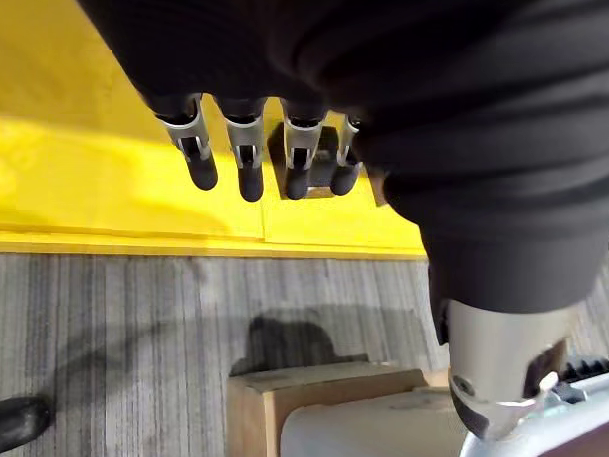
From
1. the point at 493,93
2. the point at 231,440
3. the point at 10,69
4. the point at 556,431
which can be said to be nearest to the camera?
the point at 493,93

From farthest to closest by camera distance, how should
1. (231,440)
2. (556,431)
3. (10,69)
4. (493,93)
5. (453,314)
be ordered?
(231,440) > (10,69) > (556,431) > (453,314) > (493,93)

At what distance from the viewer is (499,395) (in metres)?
0.089

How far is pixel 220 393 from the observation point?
55.6 centimetres

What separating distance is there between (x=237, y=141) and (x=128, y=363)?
515mm

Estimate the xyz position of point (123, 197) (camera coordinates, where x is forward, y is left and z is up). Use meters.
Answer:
(0.388, 0.227, 0.039)

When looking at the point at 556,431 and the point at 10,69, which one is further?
the point at 10,69

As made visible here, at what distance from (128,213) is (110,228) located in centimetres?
2.7

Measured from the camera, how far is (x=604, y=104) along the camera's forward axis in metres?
0.044

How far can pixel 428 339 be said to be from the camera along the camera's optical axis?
31.88 inches

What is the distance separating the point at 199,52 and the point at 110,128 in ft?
1.326

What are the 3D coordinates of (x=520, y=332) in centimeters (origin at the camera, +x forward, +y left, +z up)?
(7.2, -5.3, -2.5)

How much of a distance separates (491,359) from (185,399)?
583mm

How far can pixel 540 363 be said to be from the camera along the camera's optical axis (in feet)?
0.253

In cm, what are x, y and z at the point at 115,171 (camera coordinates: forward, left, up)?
(39.1, 23.9, 7.2)

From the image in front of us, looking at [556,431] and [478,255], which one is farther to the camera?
[556,431]

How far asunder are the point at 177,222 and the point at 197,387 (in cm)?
32.2

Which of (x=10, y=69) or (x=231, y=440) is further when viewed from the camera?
(x=231, y=440)

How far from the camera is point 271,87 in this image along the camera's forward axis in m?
0.088

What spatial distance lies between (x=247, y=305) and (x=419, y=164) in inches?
23.77

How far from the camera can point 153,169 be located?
0.411 metres

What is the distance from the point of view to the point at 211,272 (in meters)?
0.608

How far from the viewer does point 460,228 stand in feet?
0.202
